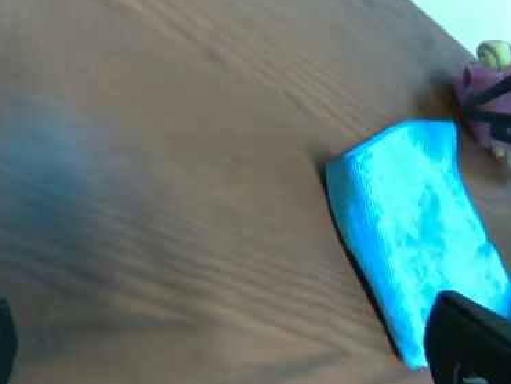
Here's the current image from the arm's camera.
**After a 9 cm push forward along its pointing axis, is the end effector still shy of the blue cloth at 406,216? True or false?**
True.

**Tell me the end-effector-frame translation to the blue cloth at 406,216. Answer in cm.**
right: 15.9, down: 13.2, forward: 23.7

